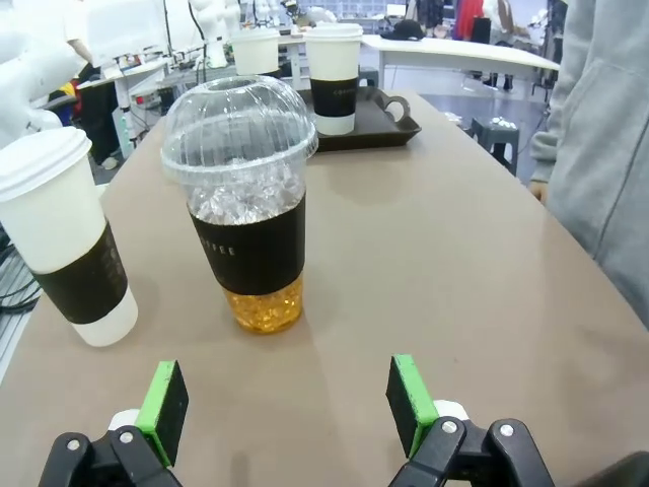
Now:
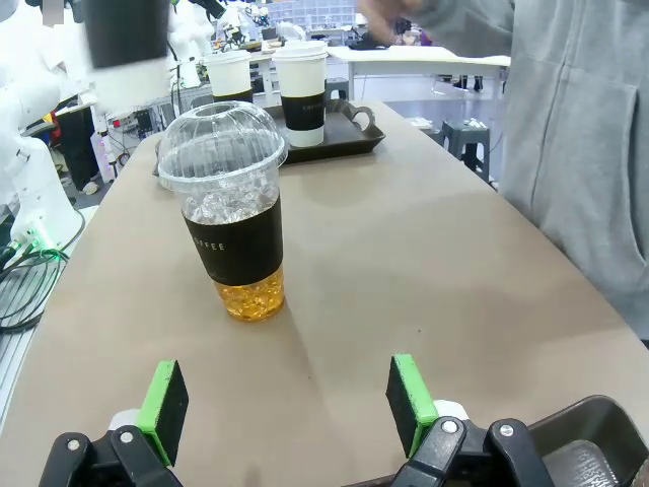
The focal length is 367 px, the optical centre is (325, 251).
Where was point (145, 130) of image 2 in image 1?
[168, 108]
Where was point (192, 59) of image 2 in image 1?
[219, 39]
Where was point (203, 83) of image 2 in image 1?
[229, 64]
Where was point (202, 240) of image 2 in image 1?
[209, 241]
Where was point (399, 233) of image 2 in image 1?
[434, 240]
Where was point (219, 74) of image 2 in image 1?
[245, 52]
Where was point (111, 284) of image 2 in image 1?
hidden
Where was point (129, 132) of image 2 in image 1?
[152, 109]
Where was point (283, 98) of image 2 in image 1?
[313, 81]
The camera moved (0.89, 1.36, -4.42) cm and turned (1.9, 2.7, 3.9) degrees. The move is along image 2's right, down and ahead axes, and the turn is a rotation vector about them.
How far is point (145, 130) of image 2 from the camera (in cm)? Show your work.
Match in image 1: (168, 108)
Lens distortion: too large to triangulate
Depth ≈ 218.7 cm
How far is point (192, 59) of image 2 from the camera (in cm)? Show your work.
Match in image 1: (219, 39)
Lens distortion: too large to triangulate
Depth ≈ 207.9 cm
